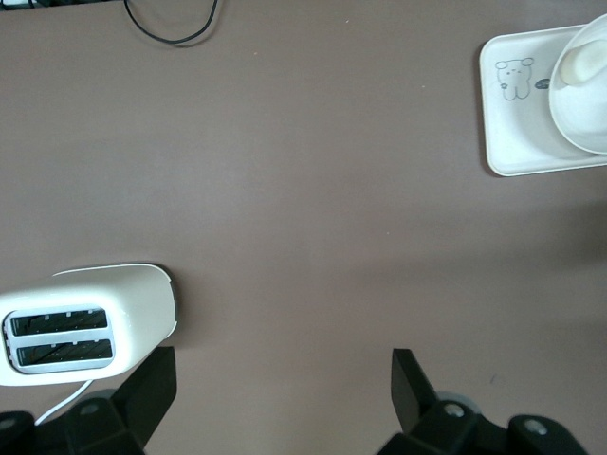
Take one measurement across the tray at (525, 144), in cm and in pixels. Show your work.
Physical size ≈ 22.2 cm
Opposite edges: (530, 32), (548, 170)
Size in pixels = √((548 − 530)² + (170 − 32)²) = 139 px
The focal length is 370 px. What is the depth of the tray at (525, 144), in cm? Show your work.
Distance = focal length × physical size / size in pixels = 370 × 22.2 / 139 = 59.1 cm
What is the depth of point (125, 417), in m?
0.113
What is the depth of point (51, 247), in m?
0.630
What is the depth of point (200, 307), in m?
0.635
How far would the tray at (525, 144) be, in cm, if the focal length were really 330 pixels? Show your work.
Distance = focal length × physical size / size in pixels = 330 × 22.2 / 139 = 52.7 cm
